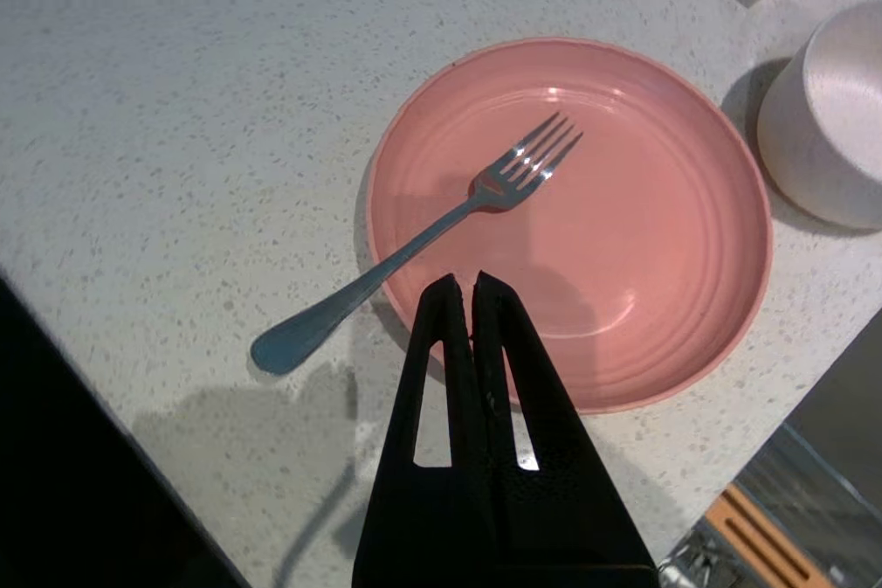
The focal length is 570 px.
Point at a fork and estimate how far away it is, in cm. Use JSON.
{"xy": [412, 250], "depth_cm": 27.3}
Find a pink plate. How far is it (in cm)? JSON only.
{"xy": [638, 237], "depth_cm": 28.5}
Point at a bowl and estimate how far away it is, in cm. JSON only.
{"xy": [866, 113], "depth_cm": 30.2}
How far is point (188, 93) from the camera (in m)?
0.313
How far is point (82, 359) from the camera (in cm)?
27.6
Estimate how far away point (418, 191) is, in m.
0.292
